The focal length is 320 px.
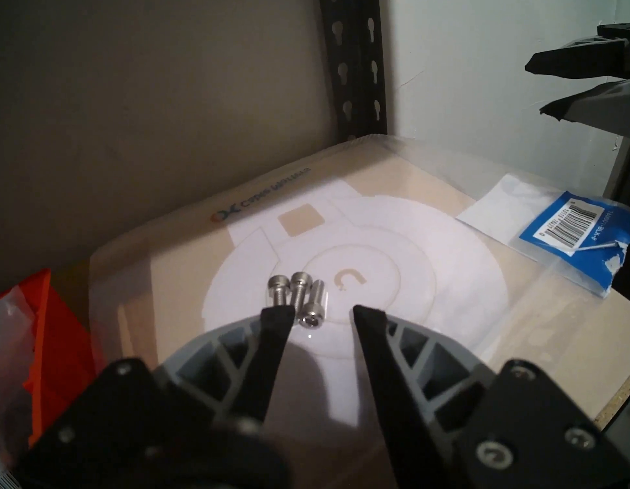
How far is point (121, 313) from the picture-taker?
0.154m

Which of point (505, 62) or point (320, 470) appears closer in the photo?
point (320, 470)

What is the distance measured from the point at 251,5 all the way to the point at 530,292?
0.282 meters

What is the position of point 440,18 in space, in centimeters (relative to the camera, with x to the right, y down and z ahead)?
(14.1, -25.3, 31.3)

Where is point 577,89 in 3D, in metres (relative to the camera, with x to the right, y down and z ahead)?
(0.501, -0.291, 0.499)

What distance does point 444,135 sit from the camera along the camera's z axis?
41.2 cm

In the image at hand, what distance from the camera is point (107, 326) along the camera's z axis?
149 millimetres

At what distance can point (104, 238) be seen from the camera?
0.943ft

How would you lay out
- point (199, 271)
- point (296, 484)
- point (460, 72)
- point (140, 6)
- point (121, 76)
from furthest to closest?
point (460, 72) → point (121, 76) → point (140, 6) → point (199, 271) → point (296, 484)

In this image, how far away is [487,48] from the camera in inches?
14.33

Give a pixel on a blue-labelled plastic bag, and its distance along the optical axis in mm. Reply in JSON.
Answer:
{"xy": [577, 230], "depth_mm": 129}

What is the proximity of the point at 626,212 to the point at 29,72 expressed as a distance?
0.384 m

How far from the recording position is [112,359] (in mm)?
134

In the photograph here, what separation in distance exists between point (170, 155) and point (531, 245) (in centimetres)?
28.2

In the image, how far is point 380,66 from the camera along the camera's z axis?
10.87 inches

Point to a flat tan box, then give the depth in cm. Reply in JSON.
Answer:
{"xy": [406, 266], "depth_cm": 14.4}

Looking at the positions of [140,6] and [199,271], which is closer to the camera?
[199,271]

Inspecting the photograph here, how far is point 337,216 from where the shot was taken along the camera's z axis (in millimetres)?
182

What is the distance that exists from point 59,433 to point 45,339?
0.077m
